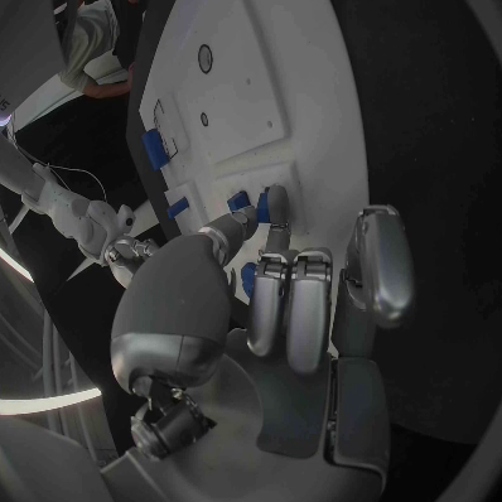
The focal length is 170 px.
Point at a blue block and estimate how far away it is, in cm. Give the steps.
Position in the image: (157, 155)
Edge pixels: (148, 131), (162, 165)
Size in the image = √((162 - 148)² + (165 - 131)²) = 37 px
Actual size ≈ 5.5 cm
Depth = focal length × actual size / size in the image = 170 × 5.5 / 37 = 25.3 cm
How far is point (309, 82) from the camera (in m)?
0.083
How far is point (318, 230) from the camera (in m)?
0.129
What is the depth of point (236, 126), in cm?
13.1
